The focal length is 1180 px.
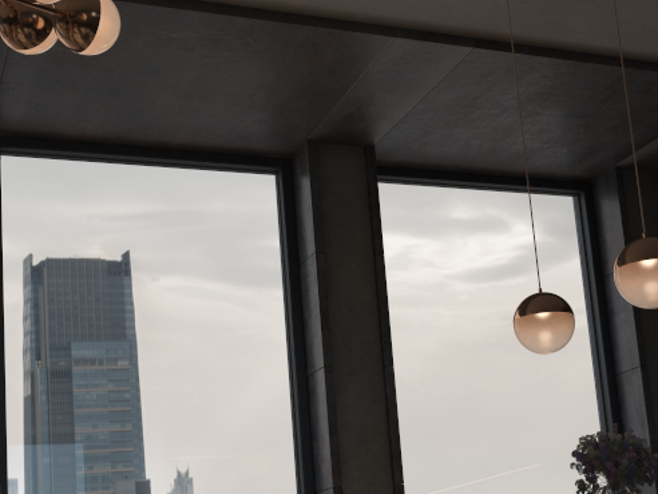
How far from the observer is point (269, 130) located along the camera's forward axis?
6090 mm

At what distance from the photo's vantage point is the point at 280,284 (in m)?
6.26

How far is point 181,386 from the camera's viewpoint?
233 inches

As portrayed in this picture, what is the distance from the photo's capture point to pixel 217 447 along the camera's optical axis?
5870 mm

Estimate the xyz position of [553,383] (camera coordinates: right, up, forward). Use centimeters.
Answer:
(128, -78, 666)

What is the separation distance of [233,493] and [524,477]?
1.67m

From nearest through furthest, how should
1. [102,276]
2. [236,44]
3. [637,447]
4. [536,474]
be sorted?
[637,447]
[236,44]
[102,276]
[536,474]

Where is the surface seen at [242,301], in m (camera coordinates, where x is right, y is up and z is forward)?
(-0.44, -0.29, 6.15)

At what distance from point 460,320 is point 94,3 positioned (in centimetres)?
352

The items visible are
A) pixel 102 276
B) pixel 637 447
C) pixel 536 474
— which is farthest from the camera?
pixel 536 474

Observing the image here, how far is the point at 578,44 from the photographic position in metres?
5.46

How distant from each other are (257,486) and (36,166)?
191 centimetres

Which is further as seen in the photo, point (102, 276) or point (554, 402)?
point (554, 402)

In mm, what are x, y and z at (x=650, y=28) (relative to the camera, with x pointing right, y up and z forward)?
(1455, 985, 5348)

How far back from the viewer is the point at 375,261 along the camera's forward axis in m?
6.17

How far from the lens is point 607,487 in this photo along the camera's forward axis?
155 inches

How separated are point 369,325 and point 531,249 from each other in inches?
52.4

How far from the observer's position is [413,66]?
547 centimetres

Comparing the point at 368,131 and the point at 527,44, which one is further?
the point at 368,131

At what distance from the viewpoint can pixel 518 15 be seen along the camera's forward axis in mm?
5161

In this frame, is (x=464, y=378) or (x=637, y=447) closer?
(x=637, y=447)

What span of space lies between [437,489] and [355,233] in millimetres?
1430

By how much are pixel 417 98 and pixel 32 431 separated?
2416 millimetres
